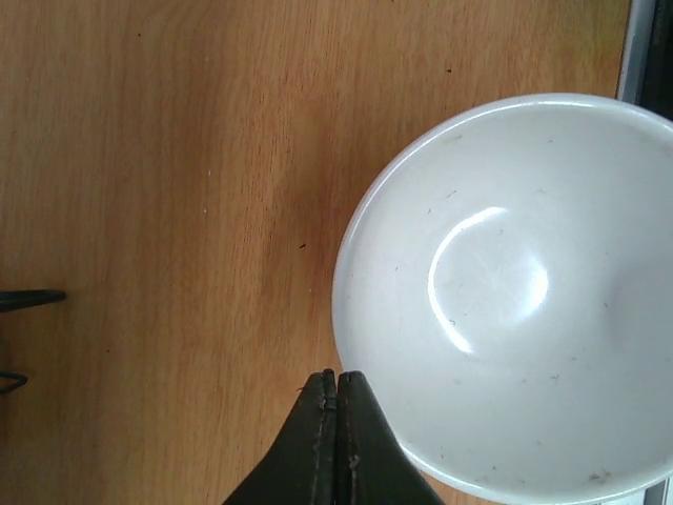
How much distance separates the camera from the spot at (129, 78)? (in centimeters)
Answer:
It's 21.1 centimeters away.
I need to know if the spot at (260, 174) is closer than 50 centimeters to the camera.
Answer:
yes
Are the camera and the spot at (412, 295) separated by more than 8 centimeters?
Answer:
yes
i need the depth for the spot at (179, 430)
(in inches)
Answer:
The depth is 8.5 inches.
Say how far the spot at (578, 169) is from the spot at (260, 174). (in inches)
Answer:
My estimate is 5.5 inches.
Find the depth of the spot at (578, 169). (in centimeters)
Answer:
It's about 13.4 centimeters away.
